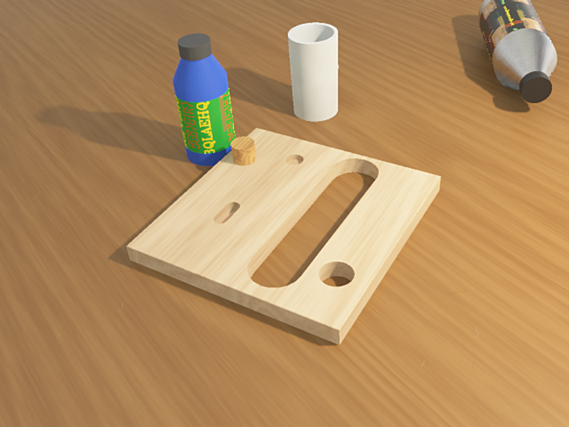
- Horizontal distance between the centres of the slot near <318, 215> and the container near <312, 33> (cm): 20.5
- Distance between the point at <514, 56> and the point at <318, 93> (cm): 21.0
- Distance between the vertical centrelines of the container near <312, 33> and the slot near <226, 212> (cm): 21.2
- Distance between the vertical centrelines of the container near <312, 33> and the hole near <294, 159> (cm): 12.1
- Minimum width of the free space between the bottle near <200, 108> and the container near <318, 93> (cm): 8.0
